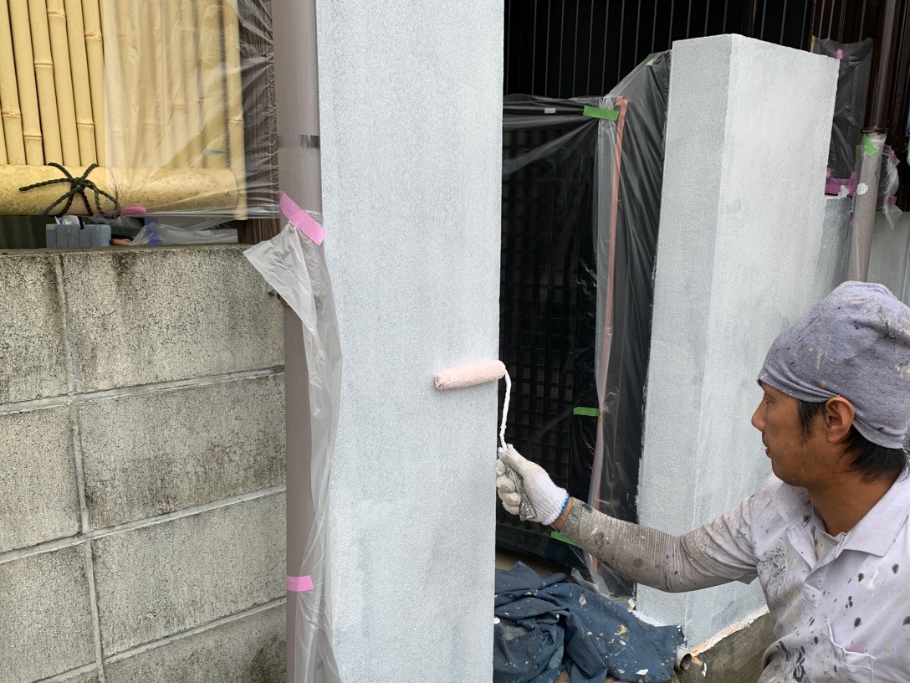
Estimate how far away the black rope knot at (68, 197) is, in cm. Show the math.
Opposite edges: (18, 189), (120, 214)
Actual span ~ 23.4 cm
Span in pixels = sqrt((120 - 18)**2 + (214 - 189)**2) = 105 px
Focal length ~ 760 px
Distance from the camera = focal length * actual span / span in pixels = 760 * 23.4 / 105 = 169.4 cm
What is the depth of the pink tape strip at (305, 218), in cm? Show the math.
Opposite edges: (279, 201), (324, 240)
Actual span ~ 13.5 cm
Span in pixels = sqrt((324 - 279)**2 + (240 - 201)**2) = 60 px
Distance from the camera = focal length * actual span / span in pixels = 760 * 13.5 / 60 = 171.0 cm
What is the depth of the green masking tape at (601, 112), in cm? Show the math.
Opposite edges: (582, 110), (618, 116)
Actual span ~ 17.2 cm
Span in pixels = sqrt((618 - 582)**2 + (116 - 110)**2) = 36 px
Distance from the camera = focal length * actual span / span in pixels = 760 * 17.2 / 36 = 363.1 cm
